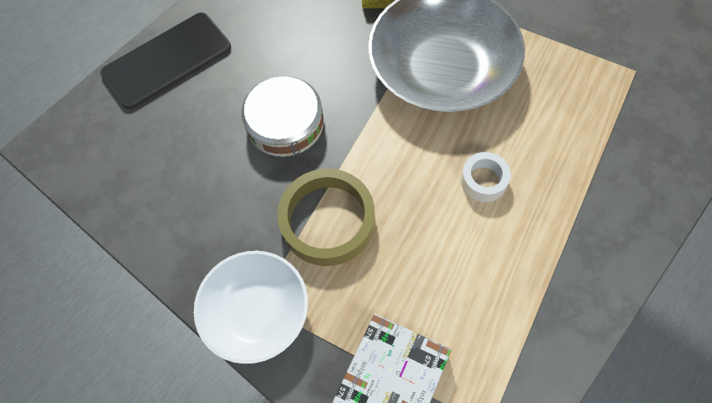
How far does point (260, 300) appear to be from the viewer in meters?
0.56

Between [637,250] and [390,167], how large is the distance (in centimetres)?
25.8

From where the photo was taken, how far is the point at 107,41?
5.107 ft

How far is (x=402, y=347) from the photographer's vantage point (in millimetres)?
515

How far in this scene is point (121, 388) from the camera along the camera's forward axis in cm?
119.0

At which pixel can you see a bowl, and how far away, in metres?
(447, 52), 0.672 metres

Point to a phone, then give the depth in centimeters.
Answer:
(164,60), 67.7 centimeters

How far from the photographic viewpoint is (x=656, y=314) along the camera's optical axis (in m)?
1.22

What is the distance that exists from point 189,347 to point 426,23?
2.805 ft

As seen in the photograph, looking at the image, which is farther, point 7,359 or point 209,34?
point 7,359

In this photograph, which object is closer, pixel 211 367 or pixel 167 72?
pixel 167 72

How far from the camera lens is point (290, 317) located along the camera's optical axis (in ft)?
1.80

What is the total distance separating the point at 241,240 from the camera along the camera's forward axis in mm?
592

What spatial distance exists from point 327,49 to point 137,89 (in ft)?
0.72

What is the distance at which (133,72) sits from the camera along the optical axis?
67.2cm

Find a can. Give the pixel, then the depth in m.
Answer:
(283, 116), 0.609 m

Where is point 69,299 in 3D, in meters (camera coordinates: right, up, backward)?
(-0.621, -0.212, -1.270)

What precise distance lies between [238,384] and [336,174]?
747 millimetres

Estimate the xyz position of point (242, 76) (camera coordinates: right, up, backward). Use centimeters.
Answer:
(-13.1, 14.3, -67.4)

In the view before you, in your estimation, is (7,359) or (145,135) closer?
(145,135)
